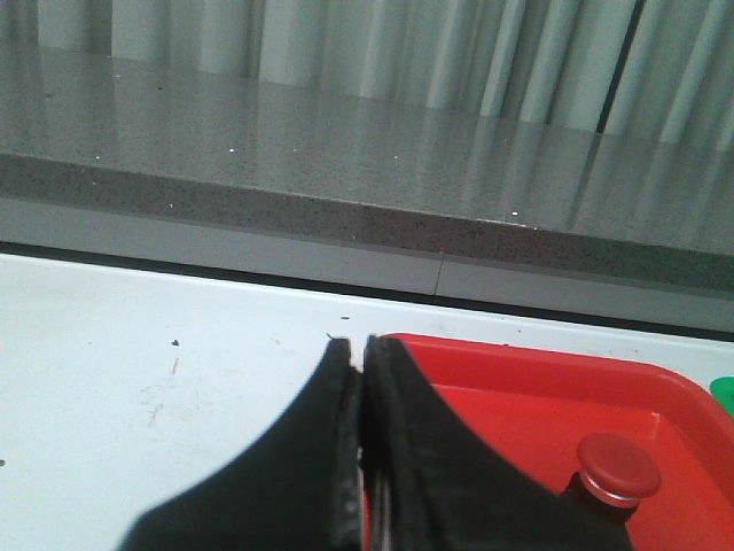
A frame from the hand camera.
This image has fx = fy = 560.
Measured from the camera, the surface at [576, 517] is 0.063m away.
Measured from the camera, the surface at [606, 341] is 0.546m away.
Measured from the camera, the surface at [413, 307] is 0.554m away.
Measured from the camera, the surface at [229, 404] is 0.384m away.
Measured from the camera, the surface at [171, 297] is 0.503m away.
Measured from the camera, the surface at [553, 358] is 0.441m away.
